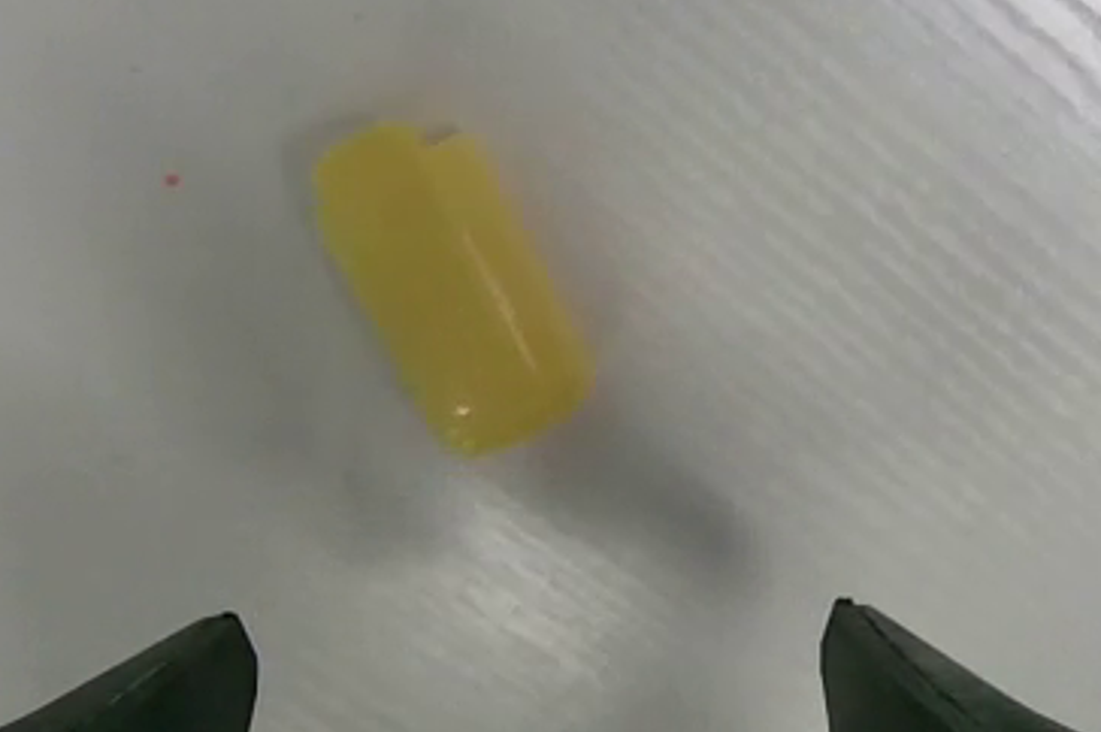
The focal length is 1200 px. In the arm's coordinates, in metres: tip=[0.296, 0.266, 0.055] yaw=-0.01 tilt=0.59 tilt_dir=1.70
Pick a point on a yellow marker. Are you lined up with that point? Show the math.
Yellow marker: at (421, 228)
Going straight down, the gripper lands at: (559, 556)
Error right in the image ≈ -0.015 m
Error up in the image ≈ 0.048 m
Image right, in the arm's axes = (cos(yaw), sin(yaw)) = (cos(-0.01), sin(-0.01)) = (1.000, -0.010)
Image up, in the arm's axes = (-sin(yaw), cos(yaw)) = (0.010, 1.000)
Move = error right × image right + error up × image up = -0.015 × (1.000, -0.010) + 0.048 × (0.010, 1.000) = (-0.015, 0.048) m
Target = tip + move = (0.296, 0.266) + (-0.015, 0.048) = (0.281, 0.314) m
Distance to move = √((-0.015)² + 0.048²) = 0.050 m
Lined up (within 0.02 m)? 0.050 ≥ 0.02, so no
